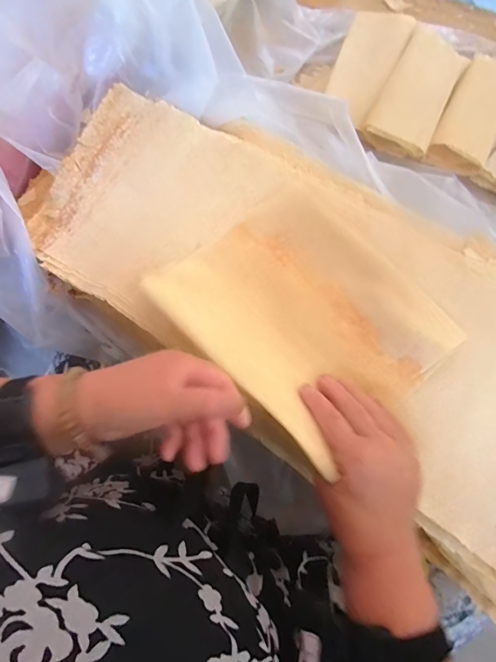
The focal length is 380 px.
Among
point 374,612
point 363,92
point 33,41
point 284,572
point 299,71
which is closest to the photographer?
point 374,612

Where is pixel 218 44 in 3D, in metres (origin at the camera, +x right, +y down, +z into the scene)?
(-0.039, -0.382, 0.503)

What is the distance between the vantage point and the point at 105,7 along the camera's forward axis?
0.491 meters

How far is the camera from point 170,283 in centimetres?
40.2

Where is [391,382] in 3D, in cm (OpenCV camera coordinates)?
(14.6, 5.2, 38.3)

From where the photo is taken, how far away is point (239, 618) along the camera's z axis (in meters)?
0.276

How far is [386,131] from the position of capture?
0.610 meters

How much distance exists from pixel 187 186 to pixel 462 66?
598 millimetres

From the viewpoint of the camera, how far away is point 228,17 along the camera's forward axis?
0.652 metres

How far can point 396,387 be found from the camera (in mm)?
382

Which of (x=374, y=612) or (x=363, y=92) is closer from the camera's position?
(x=374, y=612)

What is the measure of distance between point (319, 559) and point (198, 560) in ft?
0.783

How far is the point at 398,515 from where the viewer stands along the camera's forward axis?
31.9cm

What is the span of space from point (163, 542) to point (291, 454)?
0.706ft

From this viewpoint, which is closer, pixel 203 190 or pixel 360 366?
pixel 360 366

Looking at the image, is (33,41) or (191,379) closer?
(191,379)

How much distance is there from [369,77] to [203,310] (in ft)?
1.792

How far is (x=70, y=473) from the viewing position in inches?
18.13

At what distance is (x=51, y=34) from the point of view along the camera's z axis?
1.617 feet

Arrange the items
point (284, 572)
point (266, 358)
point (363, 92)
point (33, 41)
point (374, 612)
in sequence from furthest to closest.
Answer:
point (363, 92) → point (33, 41) → point (284, 572) → point (266, 358) → point (374, 612)

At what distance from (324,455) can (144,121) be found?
497 millimetres

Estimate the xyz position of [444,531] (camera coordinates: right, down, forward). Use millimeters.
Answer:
(183, 186, 352)

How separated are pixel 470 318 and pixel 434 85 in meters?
0.494
